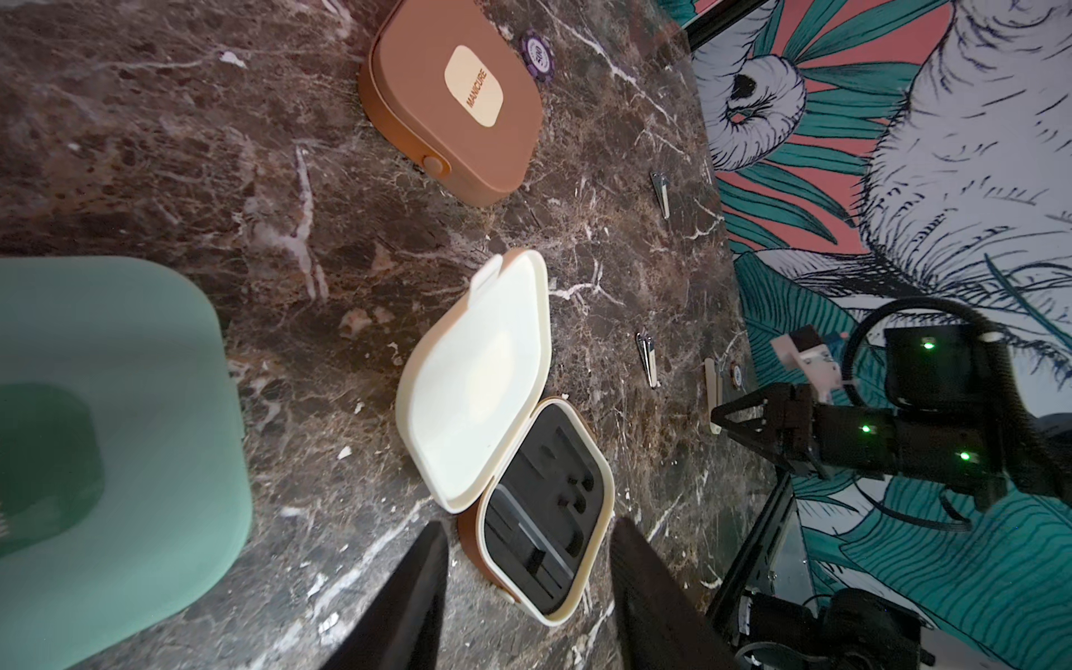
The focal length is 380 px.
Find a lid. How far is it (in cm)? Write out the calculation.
Location: (474, 375)
Edges: (418, 468), (545, 268)
Size in the image = √((545 - 418)² + (468 - 268)²) = 237 px
Real size ≈ 10.6 cm
Distance = focal length · real size / size in the image = 380 · 10.6 / 237 = 17.0 cm
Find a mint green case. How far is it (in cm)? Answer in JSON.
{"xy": [124, 482], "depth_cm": 11.2}
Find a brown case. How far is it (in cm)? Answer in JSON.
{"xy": [448, 94], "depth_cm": 21.8}
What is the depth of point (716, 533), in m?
0.437
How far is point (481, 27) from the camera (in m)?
0.244
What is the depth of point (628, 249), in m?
0.390
